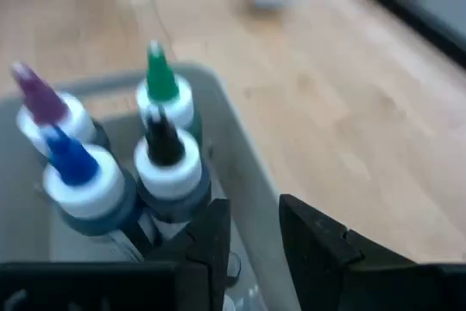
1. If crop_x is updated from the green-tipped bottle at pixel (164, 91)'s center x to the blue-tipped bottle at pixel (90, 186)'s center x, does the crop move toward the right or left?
left
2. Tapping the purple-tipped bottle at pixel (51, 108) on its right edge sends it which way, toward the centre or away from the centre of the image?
away from the centre
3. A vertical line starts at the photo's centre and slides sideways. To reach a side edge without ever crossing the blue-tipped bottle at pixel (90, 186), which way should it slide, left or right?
right
